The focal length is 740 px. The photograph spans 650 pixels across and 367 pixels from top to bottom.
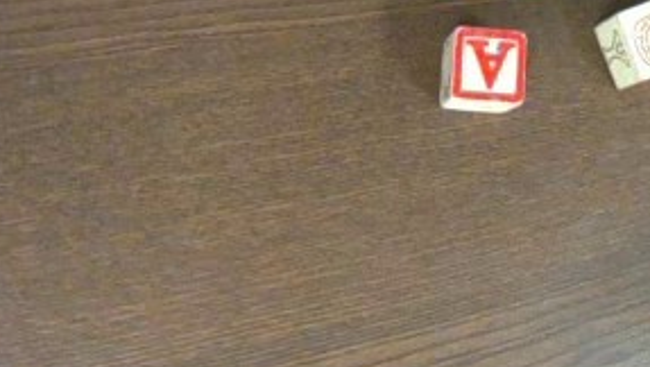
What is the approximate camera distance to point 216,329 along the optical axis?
315 millimetres

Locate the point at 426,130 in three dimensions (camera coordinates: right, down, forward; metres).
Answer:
(0.045, -0.023, 0.317)

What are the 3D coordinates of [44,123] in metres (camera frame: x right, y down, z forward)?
(-0.112, -0.025, 0.318)

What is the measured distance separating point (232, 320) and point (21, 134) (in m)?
0.114

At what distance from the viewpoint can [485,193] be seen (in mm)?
317

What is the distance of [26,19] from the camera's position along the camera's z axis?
0.319 metres

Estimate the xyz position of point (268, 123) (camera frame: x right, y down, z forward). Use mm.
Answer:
(-23, -26, 318)

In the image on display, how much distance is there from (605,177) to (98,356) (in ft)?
0.745

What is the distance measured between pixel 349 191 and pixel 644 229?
134 mm

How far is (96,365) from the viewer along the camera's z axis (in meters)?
0.315

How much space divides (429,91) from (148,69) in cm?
11.8

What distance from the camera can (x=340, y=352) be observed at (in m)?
0.315

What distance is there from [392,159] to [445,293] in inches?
2.43

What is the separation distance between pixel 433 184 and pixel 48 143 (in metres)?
0.159

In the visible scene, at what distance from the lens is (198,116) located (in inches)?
12.51

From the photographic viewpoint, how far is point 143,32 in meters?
0.319

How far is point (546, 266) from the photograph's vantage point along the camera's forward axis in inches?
12.43

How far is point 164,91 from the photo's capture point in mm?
318
